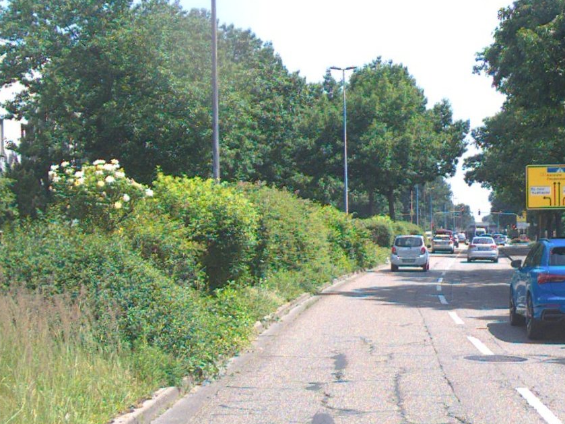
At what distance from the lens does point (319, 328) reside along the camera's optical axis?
1837 cm

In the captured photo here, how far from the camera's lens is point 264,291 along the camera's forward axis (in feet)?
70.0

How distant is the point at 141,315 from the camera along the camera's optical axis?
36.8 feet

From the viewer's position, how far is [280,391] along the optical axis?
10816 mm

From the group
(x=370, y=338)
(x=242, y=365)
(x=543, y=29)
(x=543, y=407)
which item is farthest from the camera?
(x=543, y=29)

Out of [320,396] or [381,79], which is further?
[381,79]

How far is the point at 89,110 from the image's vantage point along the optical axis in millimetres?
59753

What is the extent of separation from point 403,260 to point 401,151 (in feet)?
95.4

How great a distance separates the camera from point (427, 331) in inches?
701

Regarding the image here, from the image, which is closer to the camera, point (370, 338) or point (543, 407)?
point (543, 407)

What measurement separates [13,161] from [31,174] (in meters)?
1.28

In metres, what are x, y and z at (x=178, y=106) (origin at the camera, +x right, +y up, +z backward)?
(-5.02, 4.91, -54.15)

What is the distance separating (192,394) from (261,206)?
1452 centimetres

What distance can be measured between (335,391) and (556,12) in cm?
1979

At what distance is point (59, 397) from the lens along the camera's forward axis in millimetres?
7882

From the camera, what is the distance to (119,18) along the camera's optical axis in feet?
188

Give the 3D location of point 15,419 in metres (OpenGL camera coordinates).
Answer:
(-1.66, -1.24, -7.02)

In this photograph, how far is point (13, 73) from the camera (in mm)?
57230

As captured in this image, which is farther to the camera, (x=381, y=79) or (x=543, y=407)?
(x=381, y=79)

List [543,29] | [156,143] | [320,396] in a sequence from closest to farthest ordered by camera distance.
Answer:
[320,396] → [543,29] → [156,143]

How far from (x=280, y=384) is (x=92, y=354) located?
2.30 meters

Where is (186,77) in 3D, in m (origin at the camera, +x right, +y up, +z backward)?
(-4.74, 6.37, -55.10)

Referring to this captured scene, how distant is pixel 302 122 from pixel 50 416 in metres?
69.0
